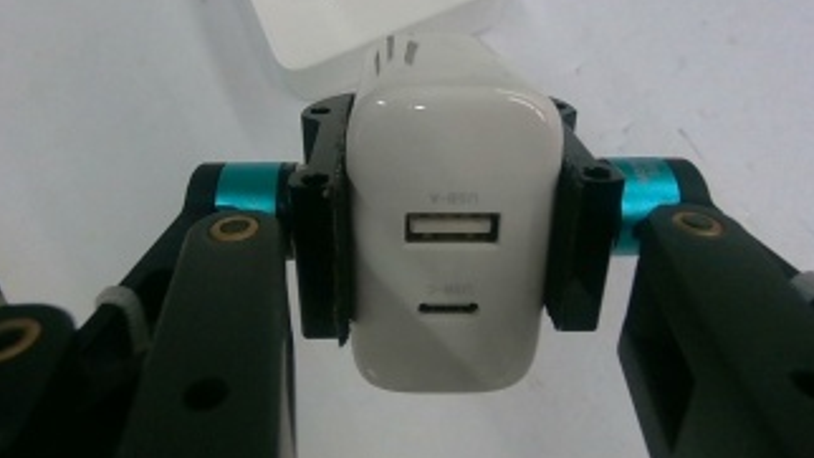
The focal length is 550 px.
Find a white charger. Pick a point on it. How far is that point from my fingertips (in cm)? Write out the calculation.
Where the fingertips would meet: pixel (431, 201), depth ~ 11.2 cm
White charger: pixel (453, 145), depth ~ 8.1 cm
Forward = object depth - fingertip depth = 8.1 - 11.2 = -3.1 cm
Right of the fingertips ~ 0.1 cm
Down from the fingertips ~ -1.0 cm
Distance = sqrt(forward**2 + right**2 + down**2) = sqrt((-3.1)**2 + 0.1**2 + (-1.0)**2) = 3.3 cm
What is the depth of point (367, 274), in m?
0.091
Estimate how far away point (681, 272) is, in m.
0.066
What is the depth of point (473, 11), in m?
0.192
